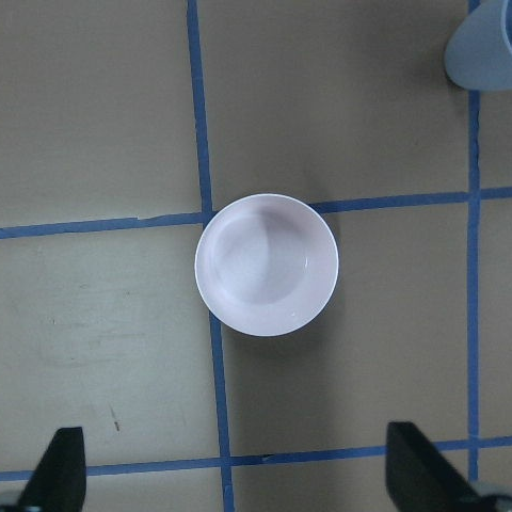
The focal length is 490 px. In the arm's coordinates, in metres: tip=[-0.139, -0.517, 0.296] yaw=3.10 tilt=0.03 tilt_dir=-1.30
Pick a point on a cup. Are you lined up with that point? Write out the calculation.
Cup: at (488, 53)
Where the gripper would land: (213, 296)
Gap right in the picture ≈ 0.203 m
Gap up in the picture ≈ 0.183 m
Picture right, in the arm's axes = (cos(yaw), sin(yaw)) = (cos(3.10), sin(3.10)) = (-0.999, 0.042)
Picture up, in the arm's axes = (-sin(yaw), cos(yaw)) = (-0.042, -0.999)
Move = gap right × picture right + gap up × picture up = 0.203 × (-0.999, 0.042) + 0.183 × (-0.042, -0.999) = (-0.210, -0.174) m
Target = tip + move = (-0.139, -0.517) + (-0.210, -0.174) = (-0.349, -0.691) m
Length of the move = √((-0.210)² + (-0.174)²) = 0.273 m
Lined up (within 0.02 m)? 0.273 ≥ 0.02, so no
